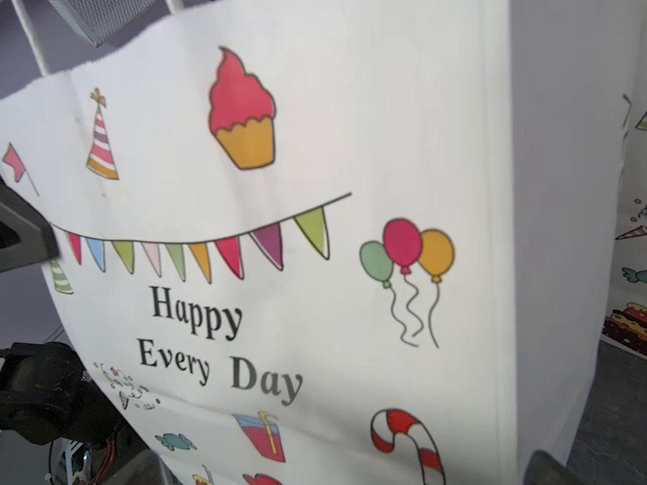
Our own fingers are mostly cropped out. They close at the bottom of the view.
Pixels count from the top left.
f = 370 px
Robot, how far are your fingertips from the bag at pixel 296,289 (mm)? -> ~47 mm
